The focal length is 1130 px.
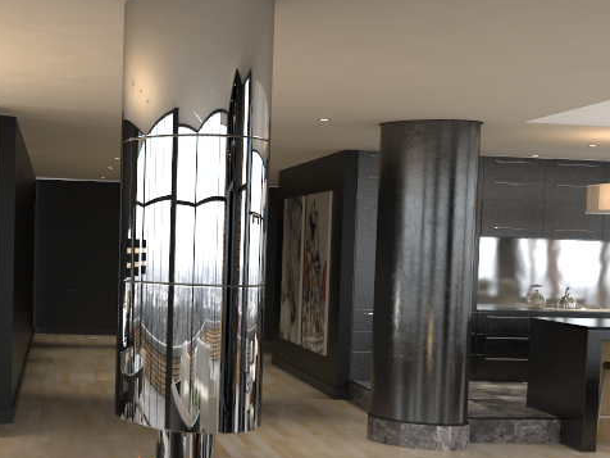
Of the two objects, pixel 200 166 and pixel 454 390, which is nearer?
pixel 200 166

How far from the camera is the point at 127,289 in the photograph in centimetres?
473

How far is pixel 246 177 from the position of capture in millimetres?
4528

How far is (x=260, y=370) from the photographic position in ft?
15.3

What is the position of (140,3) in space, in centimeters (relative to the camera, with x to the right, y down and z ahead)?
(-68, -92, 469)

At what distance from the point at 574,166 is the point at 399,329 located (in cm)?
434

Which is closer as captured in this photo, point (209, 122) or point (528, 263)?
point (209, 122)

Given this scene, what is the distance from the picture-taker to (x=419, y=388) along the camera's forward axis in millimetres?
9484

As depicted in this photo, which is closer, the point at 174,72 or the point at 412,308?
the point at 174,72

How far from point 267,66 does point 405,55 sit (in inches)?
79.2

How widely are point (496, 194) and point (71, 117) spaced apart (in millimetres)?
5083

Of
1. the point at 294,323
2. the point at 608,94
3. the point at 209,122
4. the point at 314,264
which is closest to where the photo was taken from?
the point at 209,122

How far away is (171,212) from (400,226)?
17.3 ft

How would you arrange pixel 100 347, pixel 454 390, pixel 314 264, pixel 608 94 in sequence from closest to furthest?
pixel 608 94 → pixel 454 390 → pixel 314 264 → pixel 100 347

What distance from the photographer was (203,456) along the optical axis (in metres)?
4.77

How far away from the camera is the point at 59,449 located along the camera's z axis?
8729mm

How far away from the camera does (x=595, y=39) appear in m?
5.91

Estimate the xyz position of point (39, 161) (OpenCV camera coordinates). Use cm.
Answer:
(-365, -93, 1544)

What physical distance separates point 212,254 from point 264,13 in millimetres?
987

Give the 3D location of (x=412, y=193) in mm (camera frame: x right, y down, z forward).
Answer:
(884, -291, 9580)

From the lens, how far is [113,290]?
20.0 m

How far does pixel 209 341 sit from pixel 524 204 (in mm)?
8902

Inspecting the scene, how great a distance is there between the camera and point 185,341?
448cm
